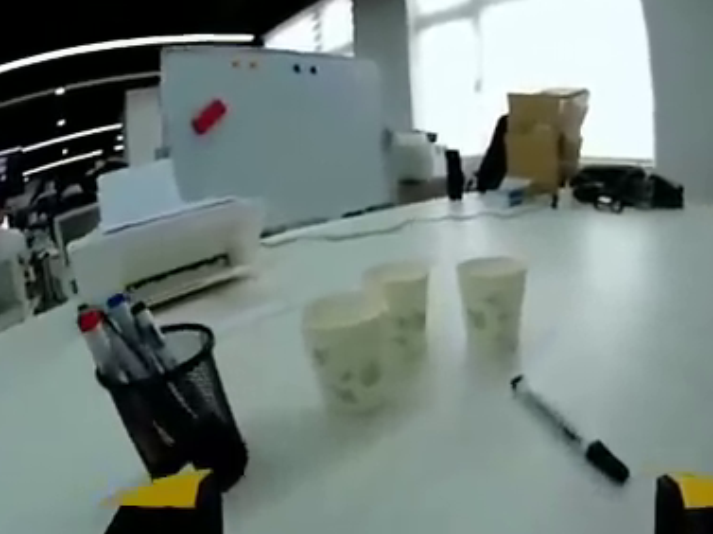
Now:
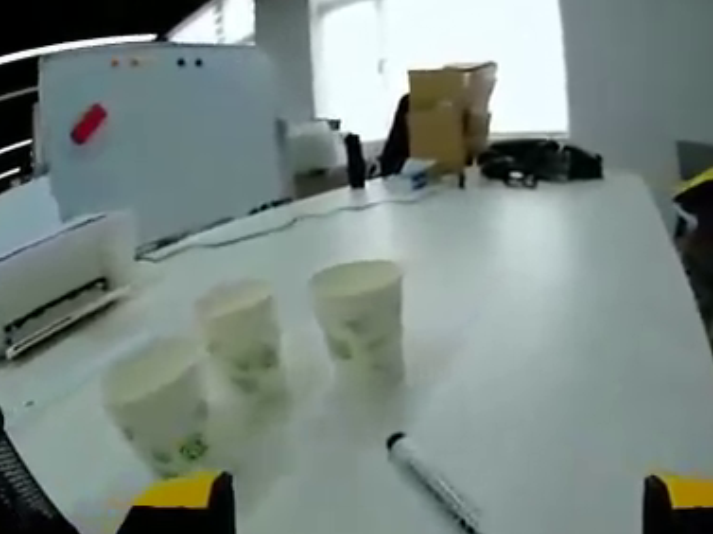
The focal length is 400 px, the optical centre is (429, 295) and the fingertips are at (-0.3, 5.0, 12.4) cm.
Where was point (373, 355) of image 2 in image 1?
[502, 325]
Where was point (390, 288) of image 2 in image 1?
[520, 276]
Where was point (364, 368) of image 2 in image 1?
[490, 337]
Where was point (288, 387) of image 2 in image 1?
[428, 347]
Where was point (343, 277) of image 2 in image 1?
[482, 265]
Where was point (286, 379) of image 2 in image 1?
[427, 341]
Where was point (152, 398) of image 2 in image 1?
[354, 329]
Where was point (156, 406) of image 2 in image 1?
[355, 336]
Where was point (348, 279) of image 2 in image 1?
[487, 266]
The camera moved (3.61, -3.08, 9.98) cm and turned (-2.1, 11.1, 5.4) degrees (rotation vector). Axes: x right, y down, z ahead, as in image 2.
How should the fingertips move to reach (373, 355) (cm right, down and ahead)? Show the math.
Match in image 1: (502, 325)
Lens distortion: small
Without the rotation = (502, 325) rotated by (2.1, -11.1, -5.4) degrees = (426, 307)
Parallax in x = 426 - 373 = 53 px
Pixels from centre = 426 - 429 = -3 px
Depth = (focal length · move right - pixels from centre · move ahead) / parallax = (400 · 3.61 - (-3) · 9.98) / 53 = (1444 - (-29.94)) / 53 = 1473.94 / 53 = 27.8 cm
Right of the camera = (x - centre x) · depth / focal length = (373 - 429) · 27.8 / 400 = -3.9 cm
Down from the camera = (y - centre y) · depth / focal length = (355 - 295) · 27.8 / 400 = 4.2 cm
From the fingertips = (right, down, depth) - fingertips = (-3.9, 4.2, 27.8) - (-0.3, 5.0, 12.4) = (-3.6, -0.8, 15.4) cm
Would the fingertips close on that exact spot? no
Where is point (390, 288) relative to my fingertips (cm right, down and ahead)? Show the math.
Match in image 1: (520, 276)
Lens distortion: small
Without the rotation = (520, 276) rotated by (2.1, -11.1, -5.4) degrees = (438, 257)
Parallax in x = 438 - 390 = 48 px
Pixels from centre = 438 - 429 = 9 px
Depth = (focal length · move right - pixels from centre · move ahead) / parallax = (400 · 3.61 - 9 · 9.98) / 48 = (1444 - 89.82) / 48 = 1354.18 / 48 = 28.2 cm
Right of the camera = (x - centre x) · depth / focal length = (390 - 429) · 28.2 / 400 = -2.7 cm
Down from the camera = (y - centre y) · depth / focal length = (288 - 295) · 28.2 / 400 = -0.5 cm
From the fingertips = (right, down, depth) - fingertips = (-2.7, -0.5, 28.2) - (-0.3, 5.0, 12.4) = (-2.4, -5.5, 15.8) cm
Would the fingertips close on that exact spot? no
